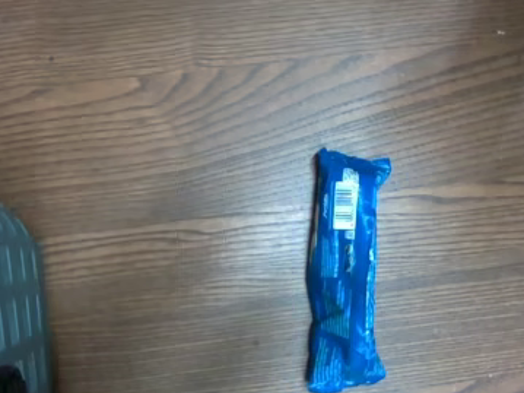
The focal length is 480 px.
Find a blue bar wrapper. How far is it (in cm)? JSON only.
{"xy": [345, 364], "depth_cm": 36.7}
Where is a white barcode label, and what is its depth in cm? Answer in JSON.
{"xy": [345, 187], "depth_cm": 36.9}
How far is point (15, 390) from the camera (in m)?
0.085
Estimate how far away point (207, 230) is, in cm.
38.8
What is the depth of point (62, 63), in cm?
39.0
